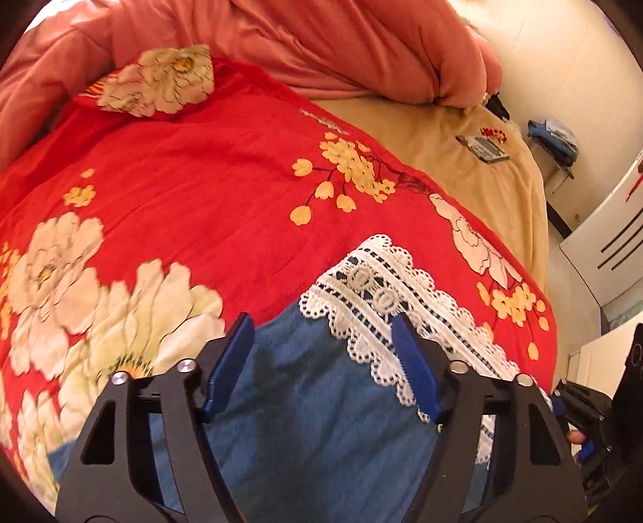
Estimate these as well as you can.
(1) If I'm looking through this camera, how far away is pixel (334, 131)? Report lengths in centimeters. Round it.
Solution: 25 cm
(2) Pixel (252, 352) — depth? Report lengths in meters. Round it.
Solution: 0.12 m
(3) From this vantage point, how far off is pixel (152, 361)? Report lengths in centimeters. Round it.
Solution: 11 cm
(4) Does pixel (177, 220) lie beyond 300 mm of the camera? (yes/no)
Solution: no
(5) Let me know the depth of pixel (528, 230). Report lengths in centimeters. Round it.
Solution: 23 cm
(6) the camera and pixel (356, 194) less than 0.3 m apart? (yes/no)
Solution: yes
